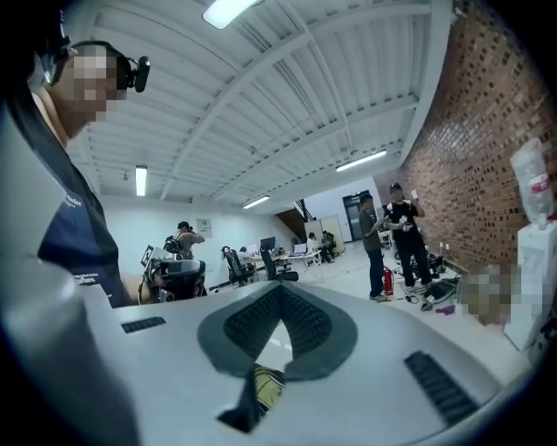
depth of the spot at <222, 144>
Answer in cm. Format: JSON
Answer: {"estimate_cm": 205}
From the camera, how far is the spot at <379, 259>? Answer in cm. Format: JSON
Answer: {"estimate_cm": 161}
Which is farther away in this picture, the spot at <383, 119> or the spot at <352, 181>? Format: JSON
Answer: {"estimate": "spot at <352, 181>"}
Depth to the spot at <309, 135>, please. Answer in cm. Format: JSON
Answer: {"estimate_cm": 217}
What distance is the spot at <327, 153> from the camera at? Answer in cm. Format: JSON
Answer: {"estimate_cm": 289}
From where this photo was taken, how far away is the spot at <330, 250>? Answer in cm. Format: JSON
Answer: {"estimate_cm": 527}
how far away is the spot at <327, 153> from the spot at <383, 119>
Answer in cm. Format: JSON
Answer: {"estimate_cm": 144}
